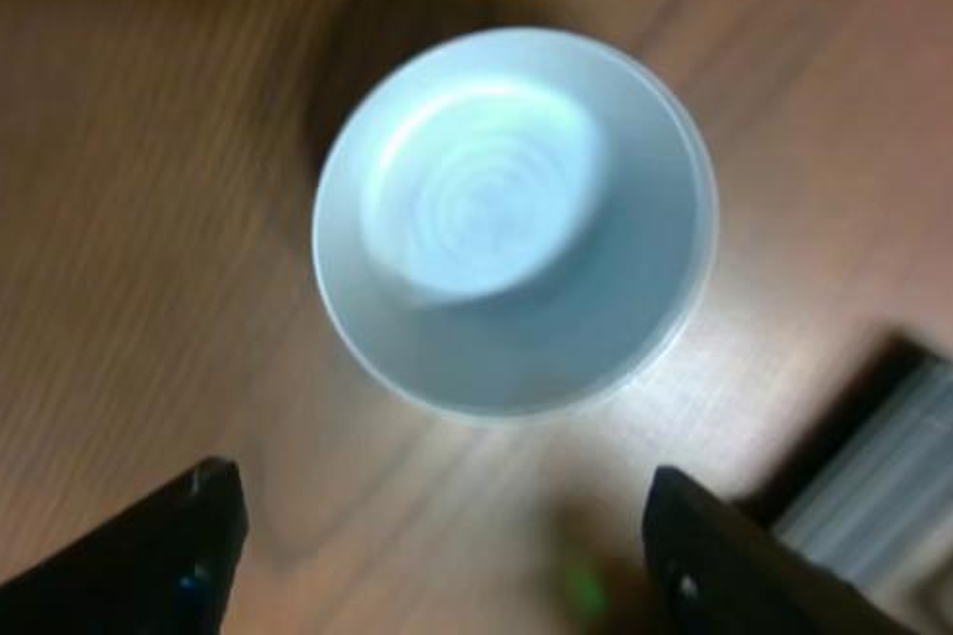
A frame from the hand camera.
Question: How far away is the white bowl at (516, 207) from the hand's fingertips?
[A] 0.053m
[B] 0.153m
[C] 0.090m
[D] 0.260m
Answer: [B]

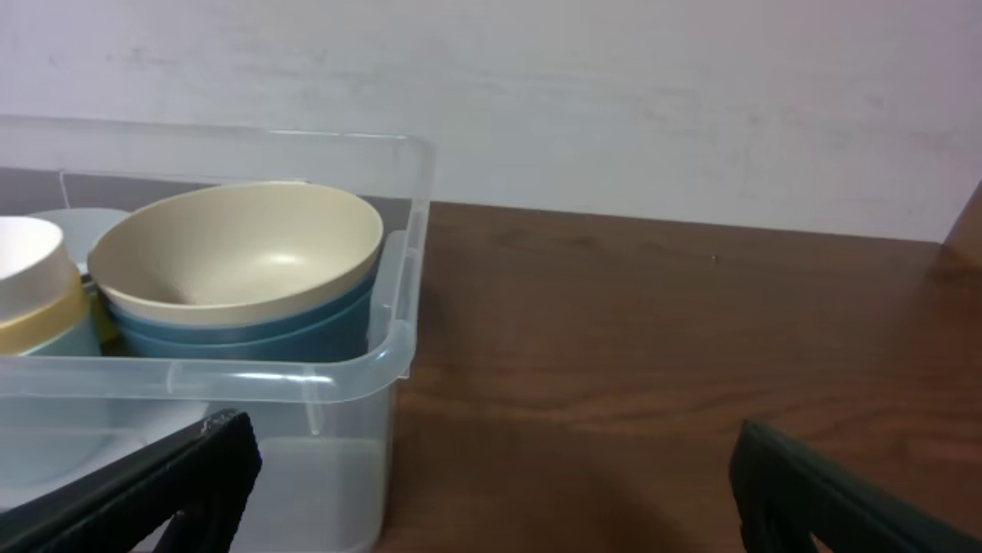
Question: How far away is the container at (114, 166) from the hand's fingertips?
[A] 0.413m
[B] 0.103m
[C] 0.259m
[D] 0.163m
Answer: [A]

